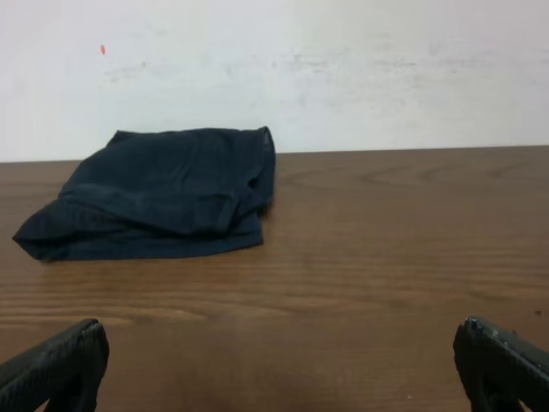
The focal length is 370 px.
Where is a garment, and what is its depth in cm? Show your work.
Location: (167, 196)
Opposite edges: (57, 197), (272, 190)
Size in pixels = sqrt((272 - 57)^2 + (197 - 190)^2) = 215 px
True size: about 24.0 cm
Depth = focal length * true size / size in pixels = 370 * 24.0 / 215 = 41.3 cm
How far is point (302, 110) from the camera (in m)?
0.59
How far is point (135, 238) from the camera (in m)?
0.38
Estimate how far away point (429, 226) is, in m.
0.44
